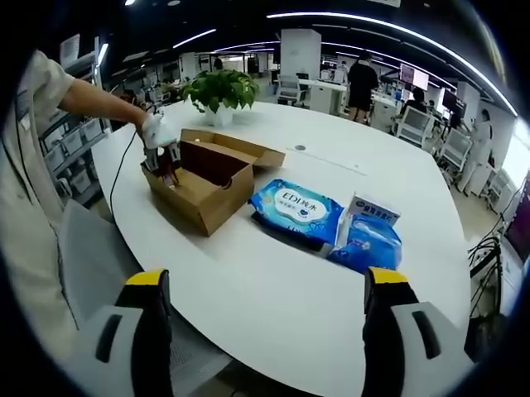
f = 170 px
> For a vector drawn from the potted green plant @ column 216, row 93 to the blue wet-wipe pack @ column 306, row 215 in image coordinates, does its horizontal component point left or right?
Right
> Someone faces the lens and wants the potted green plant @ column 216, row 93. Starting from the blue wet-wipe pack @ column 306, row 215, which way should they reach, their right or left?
Right
